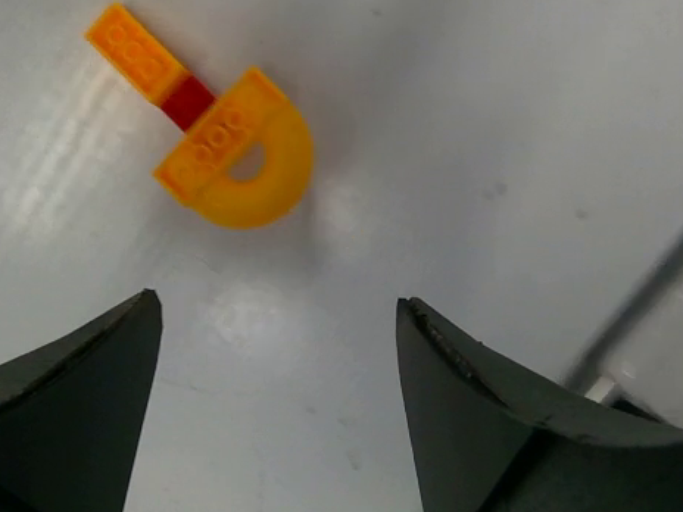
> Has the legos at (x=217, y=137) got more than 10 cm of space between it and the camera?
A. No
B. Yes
B
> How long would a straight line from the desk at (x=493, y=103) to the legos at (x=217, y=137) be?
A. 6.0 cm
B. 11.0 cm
B
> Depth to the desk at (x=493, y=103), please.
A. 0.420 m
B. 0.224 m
B
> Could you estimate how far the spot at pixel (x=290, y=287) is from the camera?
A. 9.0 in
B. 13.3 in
A
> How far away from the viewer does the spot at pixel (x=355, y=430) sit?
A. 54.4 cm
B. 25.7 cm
B
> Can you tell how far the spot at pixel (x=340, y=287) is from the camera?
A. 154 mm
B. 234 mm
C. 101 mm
B
